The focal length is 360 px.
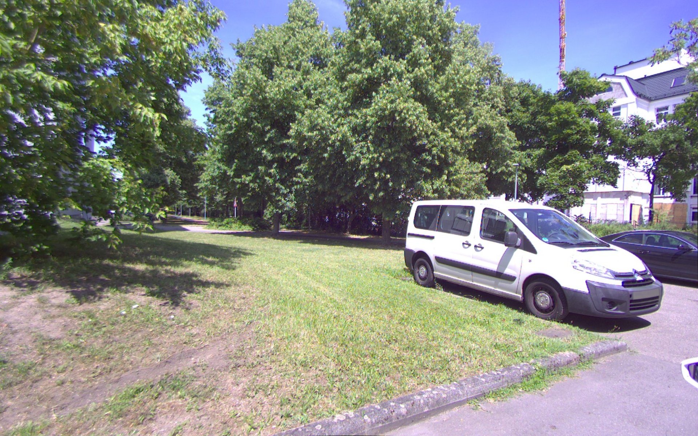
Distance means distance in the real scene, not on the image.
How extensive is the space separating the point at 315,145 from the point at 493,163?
35.4 ft

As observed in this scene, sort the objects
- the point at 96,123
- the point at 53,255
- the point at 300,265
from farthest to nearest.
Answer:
1. the point at 300,265
2. the point at 96,123
3. the point at 53,255

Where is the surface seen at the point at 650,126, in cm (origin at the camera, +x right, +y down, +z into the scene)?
(1694, -512, 2031)

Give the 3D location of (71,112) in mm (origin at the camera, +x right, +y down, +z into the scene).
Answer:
(-4248, -1580, 5431)

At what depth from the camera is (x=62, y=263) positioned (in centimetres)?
458

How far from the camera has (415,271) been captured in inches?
333

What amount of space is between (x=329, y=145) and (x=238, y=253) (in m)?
8.36

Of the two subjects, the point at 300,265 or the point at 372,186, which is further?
the point at 372,186

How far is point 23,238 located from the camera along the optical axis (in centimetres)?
469

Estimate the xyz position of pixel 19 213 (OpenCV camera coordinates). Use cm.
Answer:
(-430, -9, 464)

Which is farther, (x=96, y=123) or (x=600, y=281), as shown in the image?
(x=96, y=123)

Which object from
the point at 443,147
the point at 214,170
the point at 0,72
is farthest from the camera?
the point at 214,170

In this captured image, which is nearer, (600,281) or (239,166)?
(600,281)

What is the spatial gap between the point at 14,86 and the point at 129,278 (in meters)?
2.28

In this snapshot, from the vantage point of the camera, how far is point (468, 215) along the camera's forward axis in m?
6.90

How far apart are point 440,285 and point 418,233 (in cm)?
123

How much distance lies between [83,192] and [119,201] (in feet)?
1.58

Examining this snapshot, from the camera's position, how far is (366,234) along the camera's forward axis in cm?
2546

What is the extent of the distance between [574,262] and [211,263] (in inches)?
224

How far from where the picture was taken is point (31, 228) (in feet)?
15.2

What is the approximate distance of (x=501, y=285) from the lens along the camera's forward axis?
6.23m

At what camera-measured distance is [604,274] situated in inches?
200

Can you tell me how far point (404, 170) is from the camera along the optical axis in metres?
14.9
